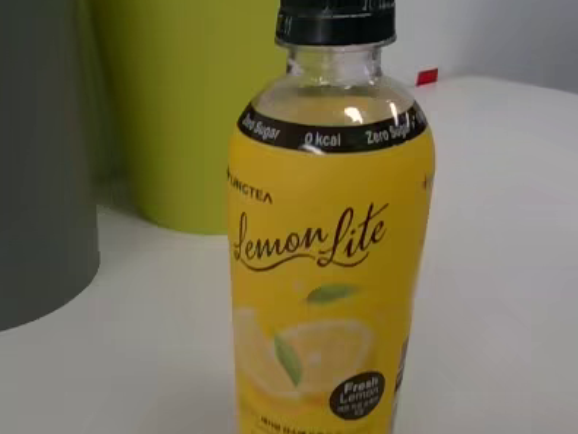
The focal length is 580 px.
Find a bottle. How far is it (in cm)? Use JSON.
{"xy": [329, 189], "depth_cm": 14.9}
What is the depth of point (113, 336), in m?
0.351
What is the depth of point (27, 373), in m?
0.328
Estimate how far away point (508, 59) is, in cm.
81.7
